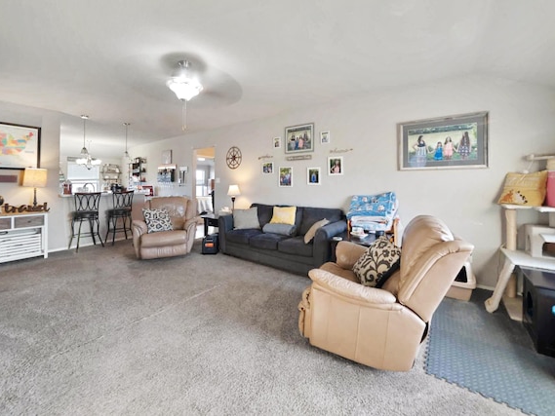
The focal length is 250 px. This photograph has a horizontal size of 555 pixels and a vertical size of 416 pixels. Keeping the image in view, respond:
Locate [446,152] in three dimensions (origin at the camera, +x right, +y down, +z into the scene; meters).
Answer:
(2.03, -0.67, 2.88)

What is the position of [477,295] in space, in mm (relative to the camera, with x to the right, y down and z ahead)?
(2177, 952, 2584)

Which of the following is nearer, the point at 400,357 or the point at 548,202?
the point at 400,357

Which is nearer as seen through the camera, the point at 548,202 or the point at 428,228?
the point at 428,228

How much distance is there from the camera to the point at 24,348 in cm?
189

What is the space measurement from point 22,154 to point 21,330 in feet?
11.7

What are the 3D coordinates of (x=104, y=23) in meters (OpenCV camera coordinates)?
(-1.39, -1.49, 2.09)

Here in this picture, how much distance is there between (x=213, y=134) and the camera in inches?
226

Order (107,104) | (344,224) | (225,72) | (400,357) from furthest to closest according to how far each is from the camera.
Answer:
(107,104), (344,224), (225,72), (400,357)

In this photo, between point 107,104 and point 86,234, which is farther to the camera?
point 86,234

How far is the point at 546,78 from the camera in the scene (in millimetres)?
2251

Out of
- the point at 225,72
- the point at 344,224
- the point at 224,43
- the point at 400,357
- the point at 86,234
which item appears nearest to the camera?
the point at 400,357

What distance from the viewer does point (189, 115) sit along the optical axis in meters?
4.73

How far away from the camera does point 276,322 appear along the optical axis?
2.14m

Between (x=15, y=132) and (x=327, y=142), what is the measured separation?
196 inches

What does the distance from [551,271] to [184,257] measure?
14.2 ft

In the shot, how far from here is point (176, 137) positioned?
6.77m

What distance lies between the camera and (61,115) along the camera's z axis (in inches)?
193

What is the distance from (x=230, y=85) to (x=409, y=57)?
6.90 ft

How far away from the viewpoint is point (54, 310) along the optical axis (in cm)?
244

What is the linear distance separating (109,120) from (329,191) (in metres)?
4.62

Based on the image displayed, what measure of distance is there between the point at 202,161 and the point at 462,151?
9.33m

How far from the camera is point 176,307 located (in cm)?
244
